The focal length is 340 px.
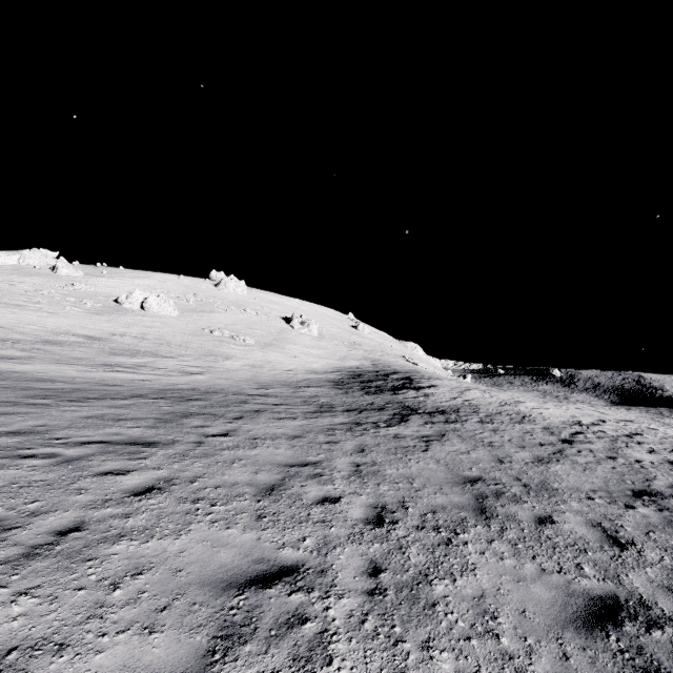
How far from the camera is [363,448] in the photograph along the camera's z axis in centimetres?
1020

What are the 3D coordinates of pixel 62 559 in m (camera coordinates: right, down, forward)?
(-3.22, 2.63, 3.96)

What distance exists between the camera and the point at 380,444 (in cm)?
1081

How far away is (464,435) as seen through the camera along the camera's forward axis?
506 inches

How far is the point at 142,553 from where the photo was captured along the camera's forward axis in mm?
4238

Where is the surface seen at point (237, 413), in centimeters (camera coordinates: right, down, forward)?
(-387, 301, 1312)

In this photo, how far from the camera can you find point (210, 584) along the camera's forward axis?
3875mm

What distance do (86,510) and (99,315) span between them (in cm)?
3942

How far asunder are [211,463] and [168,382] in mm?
13614

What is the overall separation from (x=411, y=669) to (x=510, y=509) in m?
4.61

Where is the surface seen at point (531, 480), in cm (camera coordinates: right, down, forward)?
(499, 367, 861)

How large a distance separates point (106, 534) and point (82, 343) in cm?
2815

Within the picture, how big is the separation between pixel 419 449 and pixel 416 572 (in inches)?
244

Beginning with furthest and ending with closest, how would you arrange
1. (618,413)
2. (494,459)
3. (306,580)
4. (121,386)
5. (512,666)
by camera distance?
(618,413) > (121,386) > (494,459) > (306,580) > (512,666)

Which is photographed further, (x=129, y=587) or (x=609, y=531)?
(x=609, y=531)

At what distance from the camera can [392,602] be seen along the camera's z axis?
3963 mm

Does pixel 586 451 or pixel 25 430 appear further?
pixel 586 451

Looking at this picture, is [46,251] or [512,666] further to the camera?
[46,251]

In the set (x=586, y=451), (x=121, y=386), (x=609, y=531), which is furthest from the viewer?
(x=121, y=386)

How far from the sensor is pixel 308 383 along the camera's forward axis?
1072 inches

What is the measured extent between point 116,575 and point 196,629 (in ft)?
4.17

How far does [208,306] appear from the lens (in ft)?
185

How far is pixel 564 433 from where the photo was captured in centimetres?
1431
